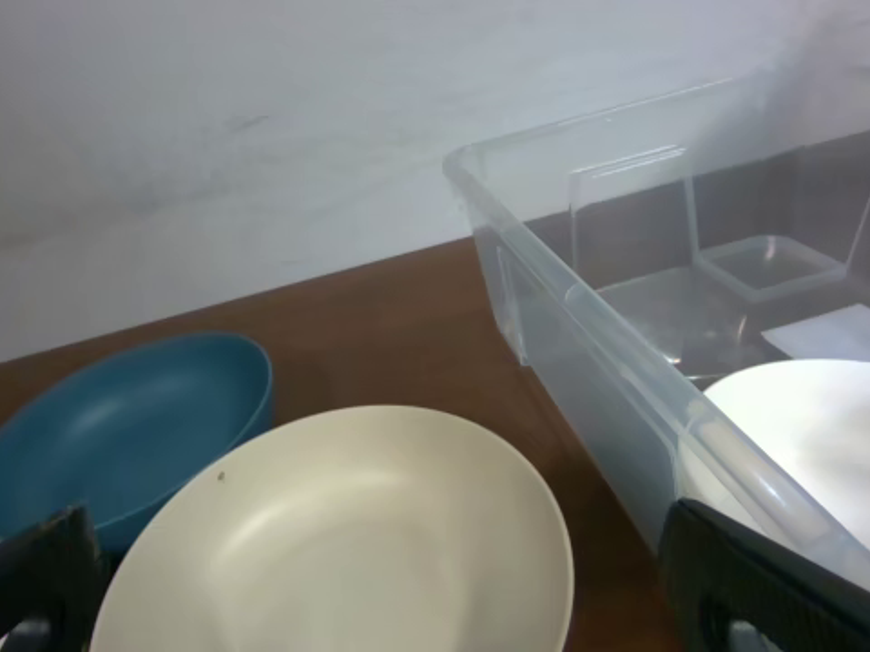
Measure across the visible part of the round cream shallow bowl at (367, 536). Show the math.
True size: about 19.5 cm
Edge pixels: (145, 528), (564, 528)
Size in pixels = 564 - 145 = 419 px
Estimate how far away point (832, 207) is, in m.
0.417
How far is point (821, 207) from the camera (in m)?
0.428
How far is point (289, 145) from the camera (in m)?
0.565
